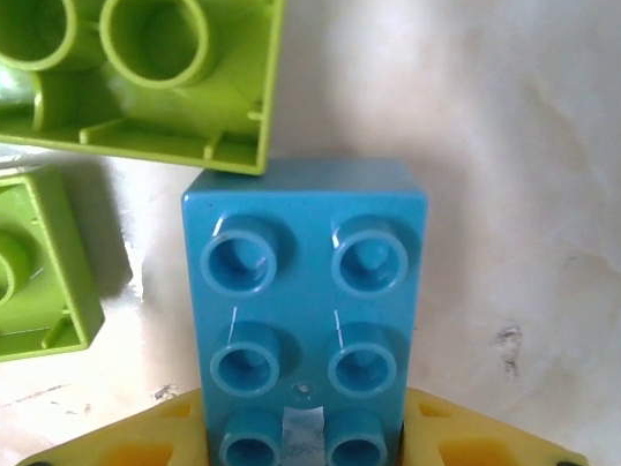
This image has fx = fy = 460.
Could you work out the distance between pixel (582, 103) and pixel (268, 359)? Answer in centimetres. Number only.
7.5
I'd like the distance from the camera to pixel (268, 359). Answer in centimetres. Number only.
6.7
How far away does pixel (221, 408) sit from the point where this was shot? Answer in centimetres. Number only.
7.3
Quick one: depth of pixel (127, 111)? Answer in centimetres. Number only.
7.9
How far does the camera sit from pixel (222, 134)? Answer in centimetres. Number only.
7.8
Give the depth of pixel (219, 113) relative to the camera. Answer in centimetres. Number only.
8.0
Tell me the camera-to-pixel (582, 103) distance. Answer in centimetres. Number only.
8.7
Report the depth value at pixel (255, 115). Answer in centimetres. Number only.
6.9
